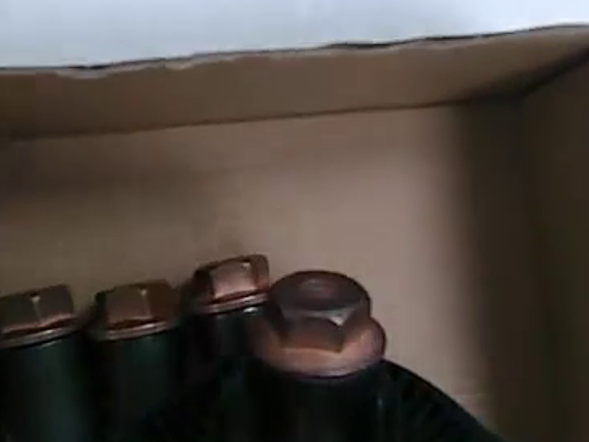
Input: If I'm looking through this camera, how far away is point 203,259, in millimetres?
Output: 164mm
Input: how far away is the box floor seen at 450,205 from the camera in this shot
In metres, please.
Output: 0.17m
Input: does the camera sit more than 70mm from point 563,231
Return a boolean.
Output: True
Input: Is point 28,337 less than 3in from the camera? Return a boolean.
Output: False
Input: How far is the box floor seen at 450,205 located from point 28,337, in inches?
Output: 4in
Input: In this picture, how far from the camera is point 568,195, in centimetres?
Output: 15cm
